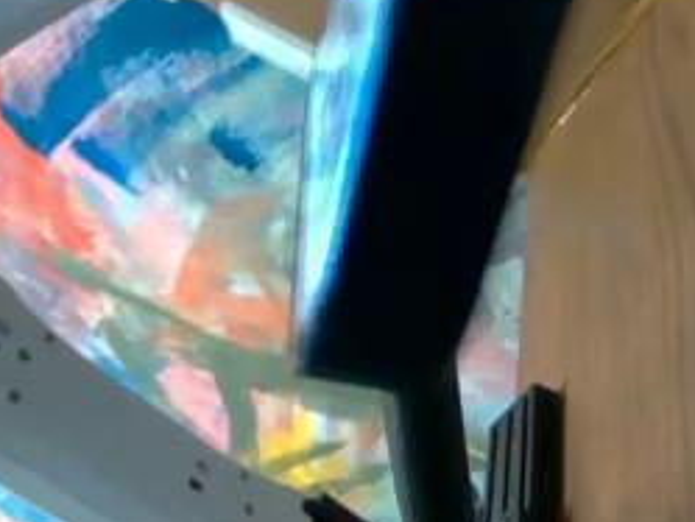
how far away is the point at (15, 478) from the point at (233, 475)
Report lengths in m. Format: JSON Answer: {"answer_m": 0.096}
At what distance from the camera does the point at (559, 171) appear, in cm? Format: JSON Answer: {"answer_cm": 81.9}
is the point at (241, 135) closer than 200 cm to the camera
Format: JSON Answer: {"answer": true}
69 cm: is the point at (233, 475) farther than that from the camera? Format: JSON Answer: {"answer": false}
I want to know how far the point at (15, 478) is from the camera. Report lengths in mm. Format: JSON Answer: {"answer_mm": 388}
